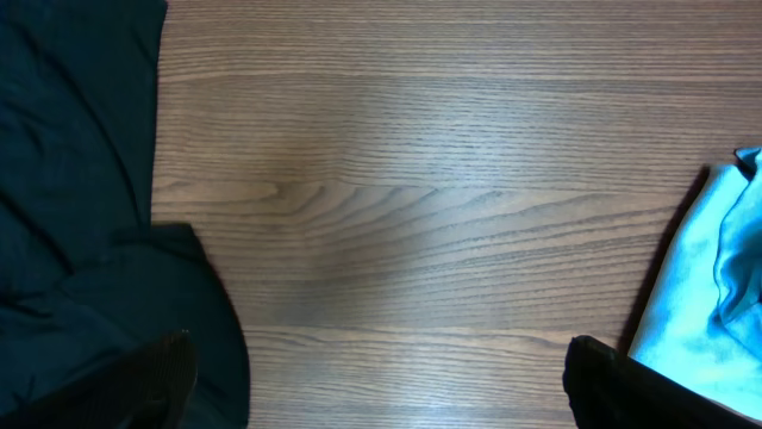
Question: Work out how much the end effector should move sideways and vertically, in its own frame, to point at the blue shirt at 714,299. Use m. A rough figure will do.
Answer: 0.27 metres right, 0.13 metres down

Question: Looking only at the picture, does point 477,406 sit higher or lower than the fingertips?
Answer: lower

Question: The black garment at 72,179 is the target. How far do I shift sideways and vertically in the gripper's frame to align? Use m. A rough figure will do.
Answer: 0.25 metres left, 0.04 metres down

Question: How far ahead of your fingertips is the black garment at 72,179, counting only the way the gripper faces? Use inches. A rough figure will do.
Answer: 9 inches

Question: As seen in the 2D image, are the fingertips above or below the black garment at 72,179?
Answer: below

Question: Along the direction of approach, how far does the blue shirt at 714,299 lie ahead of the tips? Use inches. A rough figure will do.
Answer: 7 inches

